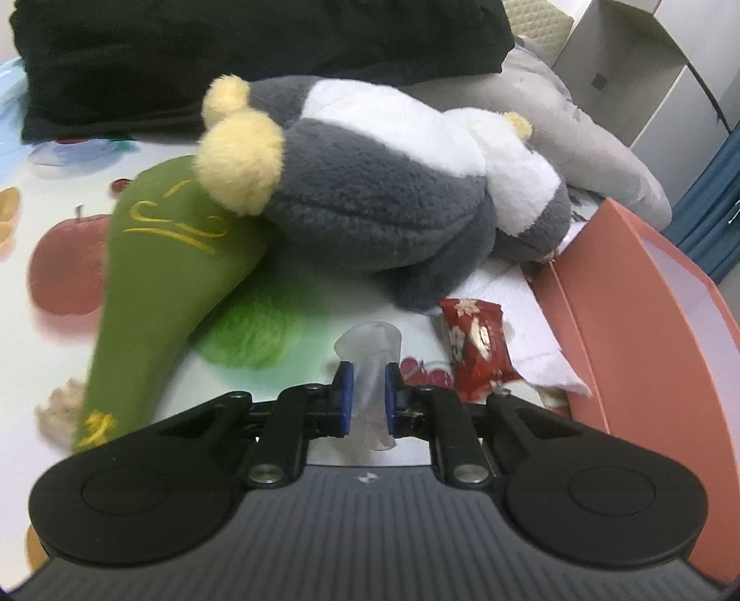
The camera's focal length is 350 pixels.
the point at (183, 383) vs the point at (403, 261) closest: The point at (183, 383).
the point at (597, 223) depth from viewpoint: 0.253m.
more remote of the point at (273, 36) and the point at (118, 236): The point at (273, 36).
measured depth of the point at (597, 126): 0.908m.
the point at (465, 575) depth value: 0.036m.
